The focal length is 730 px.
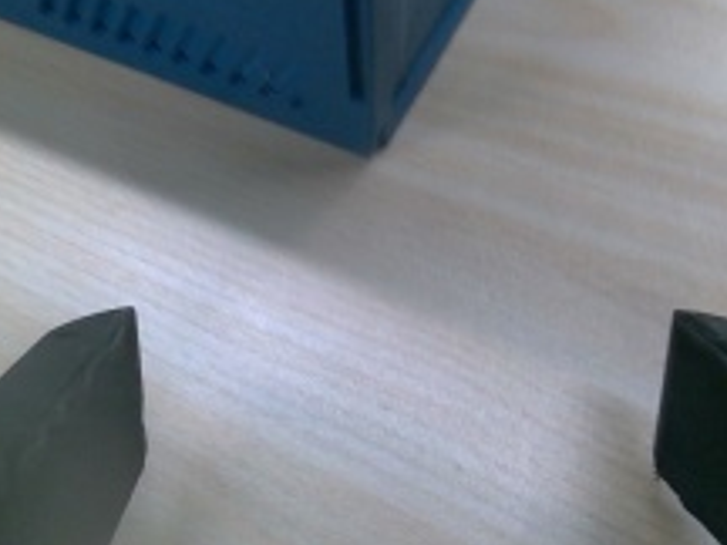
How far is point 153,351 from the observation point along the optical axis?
0.122m

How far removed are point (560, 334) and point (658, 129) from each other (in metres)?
0.047

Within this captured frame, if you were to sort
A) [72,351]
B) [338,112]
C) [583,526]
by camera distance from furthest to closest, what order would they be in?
[338,112] → [583,526] → [72,351]

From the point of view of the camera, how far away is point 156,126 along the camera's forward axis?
5.64 inches

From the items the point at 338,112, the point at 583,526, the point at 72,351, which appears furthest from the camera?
the point at 338,112

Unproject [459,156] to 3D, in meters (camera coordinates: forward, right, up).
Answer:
(0.138, 0.018, 0.021)

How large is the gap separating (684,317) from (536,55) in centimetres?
7.7

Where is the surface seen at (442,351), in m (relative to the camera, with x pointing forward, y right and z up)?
(0.120, 0.013, -0.013)

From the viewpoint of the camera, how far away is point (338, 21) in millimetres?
113

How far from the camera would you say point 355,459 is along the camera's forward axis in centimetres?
11.2

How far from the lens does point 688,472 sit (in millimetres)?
88

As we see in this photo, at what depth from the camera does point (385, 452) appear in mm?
113

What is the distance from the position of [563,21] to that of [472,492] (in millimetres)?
97

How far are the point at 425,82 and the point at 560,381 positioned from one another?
64 millimetres

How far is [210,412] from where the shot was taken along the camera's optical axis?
11.7 centimetres

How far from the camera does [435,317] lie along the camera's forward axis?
4.84 inches

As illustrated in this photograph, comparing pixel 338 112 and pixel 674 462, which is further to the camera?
pixel 338 112

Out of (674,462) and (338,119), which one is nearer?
(674,462)

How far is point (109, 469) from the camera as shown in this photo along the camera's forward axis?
82 millimetres

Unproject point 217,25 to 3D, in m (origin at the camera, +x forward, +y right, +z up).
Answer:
(0.127, -0.025, 0.043)

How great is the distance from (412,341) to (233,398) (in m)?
0.031

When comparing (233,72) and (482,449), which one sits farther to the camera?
(233,72)

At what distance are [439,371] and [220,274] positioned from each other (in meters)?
0.042
